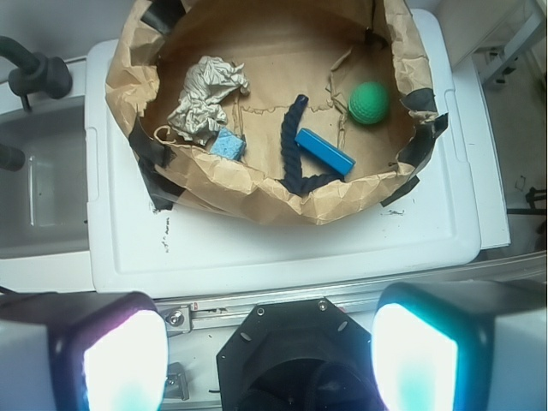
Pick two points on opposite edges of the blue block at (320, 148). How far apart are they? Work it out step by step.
Real size ≈ 6.3 cm
Endpoints: (298, 133), (350, 169)
Size in the image = √((350 - 298)² + (169 - 133)²) = 63 px
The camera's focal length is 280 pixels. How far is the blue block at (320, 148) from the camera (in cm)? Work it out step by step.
Depth = focal length · real size / size in the image = 280 · 6.3 / 63 = 28.0 cm
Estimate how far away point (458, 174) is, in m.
0.295
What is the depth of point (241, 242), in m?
0.296
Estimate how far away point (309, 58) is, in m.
0.312
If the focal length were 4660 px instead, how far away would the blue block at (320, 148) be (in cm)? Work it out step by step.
Depth = focal length · real size / size in the image = 4660 · 6.3 / 63 = 466.0 cm
